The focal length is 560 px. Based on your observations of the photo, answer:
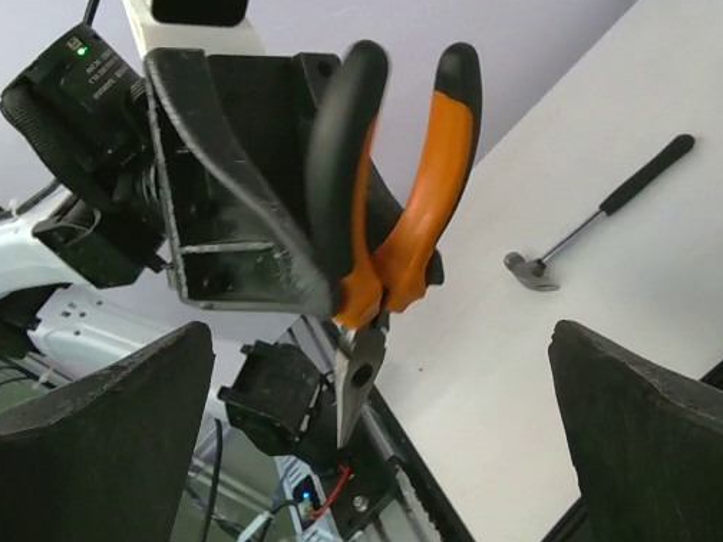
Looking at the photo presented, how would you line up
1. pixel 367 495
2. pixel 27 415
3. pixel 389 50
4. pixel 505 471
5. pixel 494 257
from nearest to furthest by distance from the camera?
pixel 27 415 < pixel 505 471 < pixel 367 495 < pixel 494 257 < pixel 389 50

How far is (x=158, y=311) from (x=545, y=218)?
21.29 inches

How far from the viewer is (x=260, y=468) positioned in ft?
2.472

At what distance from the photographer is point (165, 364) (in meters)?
0.116

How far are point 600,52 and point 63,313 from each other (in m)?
0.738

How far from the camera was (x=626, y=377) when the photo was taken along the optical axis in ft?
0.331

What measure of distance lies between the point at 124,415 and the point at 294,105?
0.175 metres

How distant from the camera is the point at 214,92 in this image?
0.716ft

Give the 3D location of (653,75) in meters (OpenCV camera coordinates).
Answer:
(0.347, -0.232, 0.643)

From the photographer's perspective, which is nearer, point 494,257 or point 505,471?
point 505,471

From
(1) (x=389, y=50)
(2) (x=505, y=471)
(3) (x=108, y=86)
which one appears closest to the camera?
(3) (x=108, y=86)

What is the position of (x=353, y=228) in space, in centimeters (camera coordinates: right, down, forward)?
(-0.2, -1.3, 17.0)

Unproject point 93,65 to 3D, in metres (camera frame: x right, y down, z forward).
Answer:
(-0.129, -0.100, 0.275)

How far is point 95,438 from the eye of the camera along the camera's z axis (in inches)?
3.49

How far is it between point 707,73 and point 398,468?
0.522 m

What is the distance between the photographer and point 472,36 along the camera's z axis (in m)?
0.802

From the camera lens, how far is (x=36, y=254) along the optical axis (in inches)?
15.88

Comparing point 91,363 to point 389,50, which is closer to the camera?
point 91,363

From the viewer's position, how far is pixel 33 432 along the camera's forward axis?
0.080 meters

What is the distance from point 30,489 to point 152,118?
0.563 feet

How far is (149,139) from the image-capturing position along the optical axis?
291mm

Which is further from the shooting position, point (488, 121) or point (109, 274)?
point (488, 121)

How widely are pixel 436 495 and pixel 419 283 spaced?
0.336 metres
